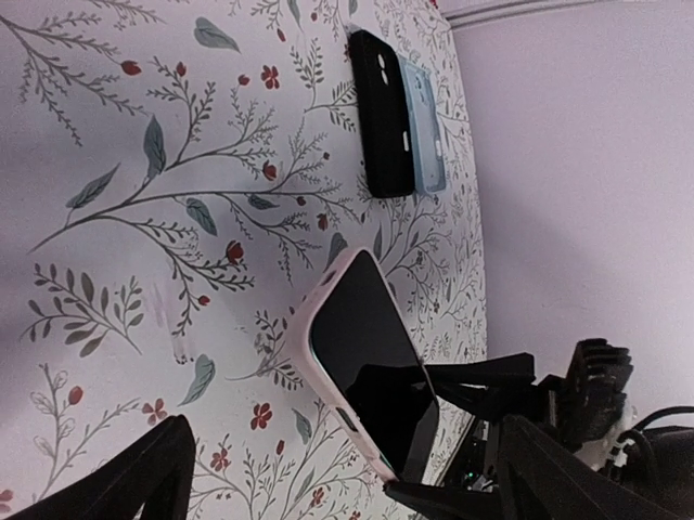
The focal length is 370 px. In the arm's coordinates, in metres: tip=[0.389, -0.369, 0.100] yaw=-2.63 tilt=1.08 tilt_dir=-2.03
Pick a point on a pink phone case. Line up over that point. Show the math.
Pink phone case: at (309, 367)
Spot straight below the gripper: (165, 380)
Error right in the image ≈ 0.032 m
Error up in the image ≈ 0.011 m
Image right, in the arm's axes = (cos(yaw), sin(yaw)) = (cos(-2.63), sin(-2.63)) = (-0.872, -0.490)
Image up, in the arm's axes = (-sin(yaw), cos(yaw)) = (0.490, -0.872)
Move = error right * image right + error up * image up = 0.032 * (-0.872, -0.490) + 0.011 * (0.490, -0.872) = (-0.023, -0.025) m
Goal = tip + move = (0.389, -0.369) + (-0.023, -0.025) = (0.366, -0.394) m
Distance to move = sqrt((-0.023)^2 + (-0.025)^2) = 0.034 m
Already lined up (within 0.02 m)? 0.034 >= 0.02, so no
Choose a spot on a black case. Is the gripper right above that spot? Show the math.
Black case: at (384, 121)
Spot straight below the gripper: (165, 380)
Error right in the image ≈ 0.191 m
Error up in the image ≈ 0.187 m
Image right, in the arm's axes = (cos(yaw), sin(yaw)) = (cos(-2.63), sin(-2.63)) = (-0.872, -0.490)
Image up, in the arm's axes = (-sin(yaw), cos(yaw)) = (0.490, -0.872)
Move = error right * image right + error up * image up = 0.191 * (-0.872, -0.490) + 0.187 * (0.490, -0.872) = (-0.075, -0.257) m
Goal = tip + move = (0.389, -0.369) + (-0.075, -0.257) = (0.314, -0.626) m
Distance to move = sqrt((-0.075)^2 + (-0.257)^2) = 0.268 m
Lined up (within 0.02 m)? 0.268 >= 0.02, so no
